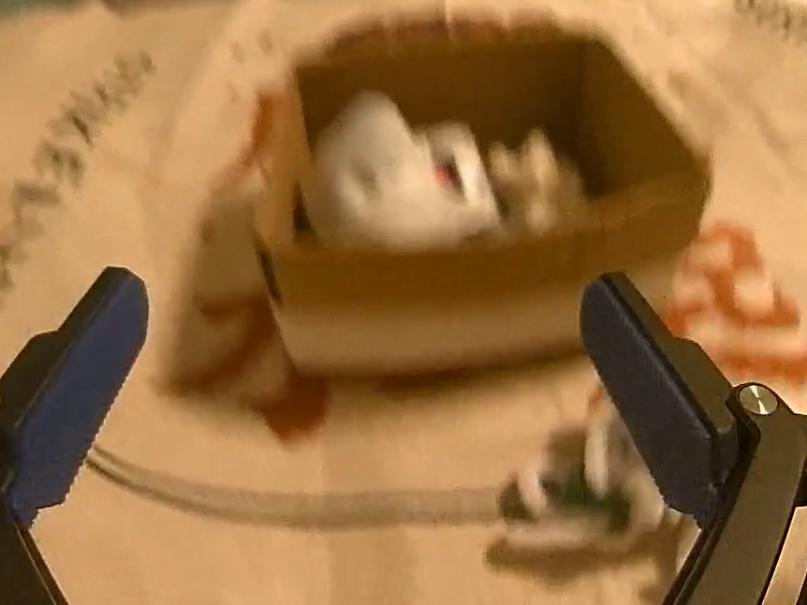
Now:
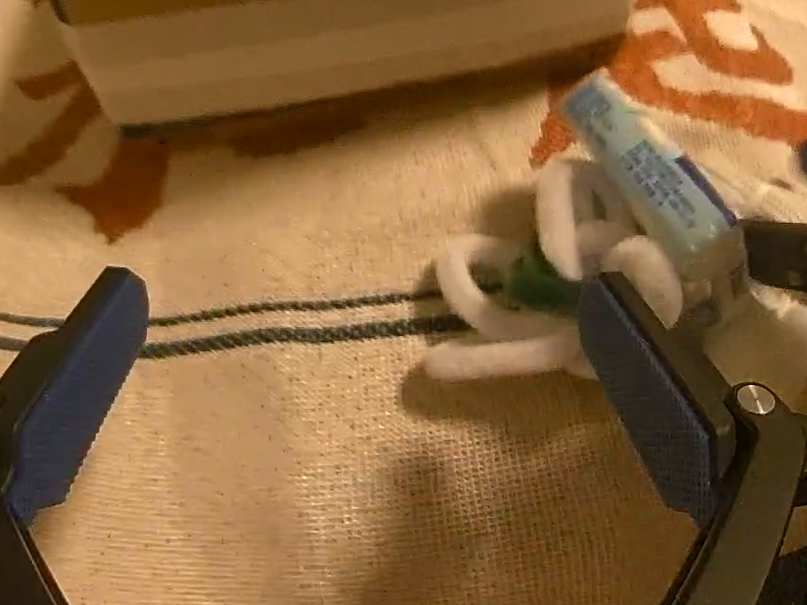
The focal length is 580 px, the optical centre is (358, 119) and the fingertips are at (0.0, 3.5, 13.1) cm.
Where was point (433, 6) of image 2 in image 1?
[534, 316]
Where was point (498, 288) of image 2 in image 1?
[556, 493]
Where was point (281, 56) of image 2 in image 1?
[429, 343]
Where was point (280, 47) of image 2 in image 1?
[429, 338]
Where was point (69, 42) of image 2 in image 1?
[275, 313]
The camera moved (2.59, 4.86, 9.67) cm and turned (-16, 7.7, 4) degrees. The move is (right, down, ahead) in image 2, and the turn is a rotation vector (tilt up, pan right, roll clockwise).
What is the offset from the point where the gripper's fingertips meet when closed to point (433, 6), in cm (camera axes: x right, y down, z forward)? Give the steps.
Match in image 1: (534, 316)
Lens distortion: too large to triangulate
Depth by eye ≈ 18.4 cm
Right of the camera = (x - centre x) × depth / focal length = (433 - 358) × 18.4 / 580 = 2.4 cm
Down from the camera = (y - centre y) × depth / focal length = (6 - 119) × 18.4 / 580 = -3.6 cm
Offset = (right, down, depth) - fingertips = (2.4, -3.6, 18.4) - (0.0, 3.5, 13.1) = (2.4, -7.1, 5.3) cm
If I closed now, would that point be between the fingertips? no
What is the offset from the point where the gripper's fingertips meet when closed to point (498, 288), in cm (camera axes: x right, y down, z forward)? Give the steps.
Match in image 1: (556, 493)
Lens distortion: too large to triangulate
Depth by eye ≈ 16.7 cm
Right of the camera ≈ 4.3 cm
Down from the camera ≈ 5.1 cm
Offset = (right, down, depth) - fingertips = (4.3, 5.1, 16.7) - (0.0, 3.5, 13.1) = (4.3, 1.6, 3.6) cm
If I closed now, would that point be between the fingertips? no
